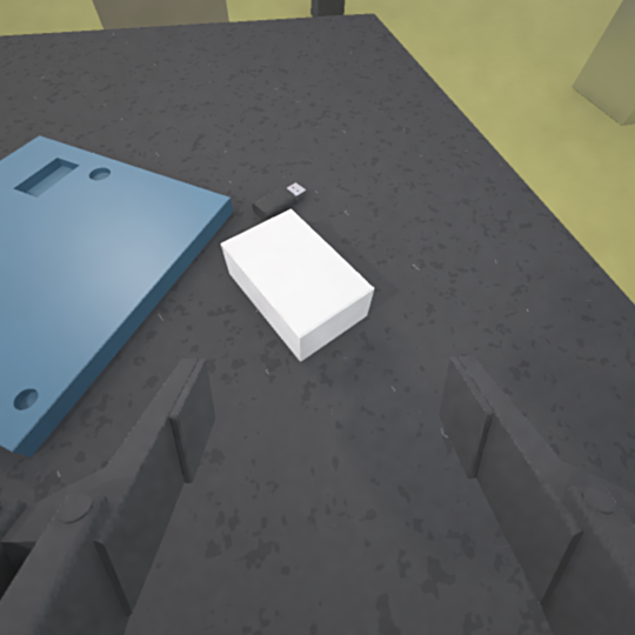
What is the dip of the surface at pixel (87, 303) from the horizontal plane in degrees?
0
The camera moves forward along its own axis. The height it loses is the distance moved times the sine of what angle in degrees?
59
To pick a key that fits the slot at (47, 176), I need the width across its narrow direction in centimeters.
2.3
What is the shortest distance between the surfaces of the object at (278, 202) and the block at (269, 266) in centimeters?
2.5
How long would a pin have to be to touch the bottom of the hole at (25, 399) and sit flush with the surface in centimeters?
0.5
